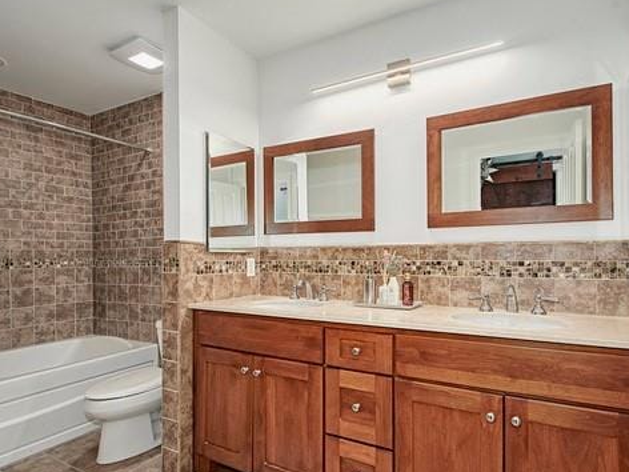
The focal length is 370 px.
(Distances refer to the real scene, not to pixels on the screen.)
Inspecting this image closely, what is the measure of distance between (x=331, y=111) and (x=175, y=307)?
1.48 m

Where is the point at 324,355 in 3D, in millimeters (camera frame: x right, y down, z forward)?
(50, 530, 1613)

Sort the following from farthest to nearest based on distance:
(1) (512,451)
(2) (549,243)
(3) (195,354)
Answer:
(3) (195,354) → (2) (549,243) → (1) (512,451)

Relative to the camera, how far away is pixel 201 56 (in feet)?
7.35

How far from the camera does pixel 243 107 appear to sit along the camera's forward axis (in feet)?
8.31

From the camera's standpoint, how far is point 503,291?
174cm

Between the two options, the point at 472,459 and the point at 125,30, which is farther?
the point at 125,30

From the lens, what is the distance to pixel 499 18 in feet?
6.02

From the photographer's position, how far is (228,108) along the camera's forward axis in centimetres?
241

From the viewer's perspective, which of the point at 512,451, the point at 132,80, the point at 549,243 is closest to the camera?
the point at 512,451

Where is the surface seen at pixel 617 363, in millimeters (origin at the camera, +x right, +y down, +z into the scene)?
(935, 392, 1053)

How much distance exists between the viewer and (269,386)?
1767 millimetres

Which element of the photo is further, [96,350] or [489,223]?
[96,350]

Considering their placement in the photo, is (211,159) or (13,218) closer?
(211,159)

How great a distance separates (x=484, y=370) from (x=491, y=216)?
0.84 metres

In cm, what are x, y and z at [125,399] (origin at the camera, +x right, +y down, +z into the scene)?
(-107, 94, 217)

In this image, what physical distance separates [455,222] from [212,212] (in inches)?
54.6

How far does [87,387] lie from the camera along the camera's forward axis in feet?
8.65

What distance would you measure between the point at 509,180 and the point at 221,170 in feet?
5.35

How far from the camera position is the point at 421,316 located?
1.57 m

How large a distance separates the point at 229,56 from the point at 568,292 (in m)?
2.35

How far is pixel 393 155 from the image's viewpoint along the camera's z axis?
211 cm

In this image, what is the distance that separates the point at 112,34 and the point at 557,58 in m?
2.49
